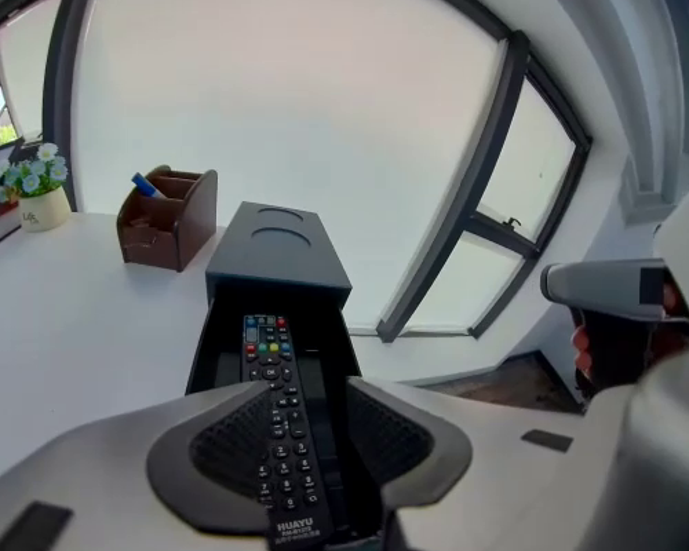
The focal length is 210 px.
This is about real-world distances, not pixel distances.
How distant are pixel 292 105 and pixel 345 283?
663 mm

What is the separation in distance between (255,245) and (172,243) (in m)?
0.115

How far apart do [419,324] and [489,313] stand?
652 mm

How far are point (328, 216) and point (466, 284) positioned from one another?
1007 millimetres

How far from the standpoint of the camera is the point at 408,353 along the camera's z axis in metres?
1.225

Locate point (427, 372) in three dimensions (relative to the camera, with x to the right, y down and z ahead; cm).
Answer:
(50.6, 56.8, 115.1)

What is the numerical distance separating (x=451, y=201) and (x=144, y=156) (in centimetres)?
121.5

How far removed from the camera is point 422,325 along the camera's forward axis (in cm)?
140.8

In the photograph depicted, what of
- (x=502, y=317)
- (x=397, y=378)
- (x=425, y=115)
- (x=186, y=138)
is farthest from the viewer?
(x=502, y=317)

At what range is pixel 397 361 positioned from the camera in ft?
3.748

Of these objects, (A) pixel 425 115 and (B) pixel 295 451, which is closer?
(B) pixel 295 451

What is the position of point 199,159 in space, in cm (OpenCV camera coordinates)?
(-47.7, -40.5, 54.8)

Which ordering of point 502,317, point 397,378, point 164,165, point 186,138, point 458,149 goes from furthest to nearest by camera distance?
point 502,317, point 397,378, point 458,149, point 186,138, point 164,165

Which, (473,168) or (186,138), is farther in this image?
(473,168)

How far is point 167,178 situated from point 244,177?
0.441m

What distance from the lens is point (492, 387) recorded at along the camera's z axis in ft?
4.444

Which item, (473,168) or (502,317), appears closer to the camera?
(473,168)

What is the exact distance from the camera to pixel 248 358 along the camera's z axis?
150mm

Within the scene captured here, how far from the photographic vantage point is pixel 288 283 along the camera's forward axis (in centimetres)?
19.3

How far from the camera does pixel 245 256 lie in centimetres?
20.2

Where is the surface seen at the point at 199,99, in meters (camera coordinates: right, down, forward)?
(-0.434, -0.570, 0.445)

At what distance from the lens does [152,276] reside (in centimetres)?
21.0

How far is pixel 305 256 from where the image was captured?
24.2 cm
